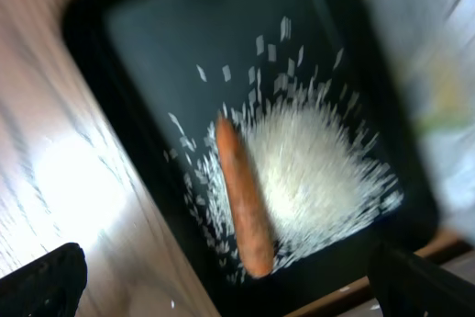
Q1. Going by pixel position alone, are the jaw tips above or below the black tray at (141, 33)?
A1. The jaw tips appear below the black tray at (141, 33) in the photo.

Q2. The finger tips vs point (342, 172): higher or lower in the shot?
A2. In the shot, the finger tips appear lower than point (342, 172).

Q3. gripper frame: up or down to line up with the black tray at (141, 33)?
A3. To aim directly at the black tray at (141, 33), the end effector must shift, in its own frame, up.

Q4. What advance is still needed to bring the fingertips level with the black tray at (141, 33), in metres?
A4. The black tray at (141, 33) lies ahead of the gripper tips, along the gripper axis, by 0.17 m.

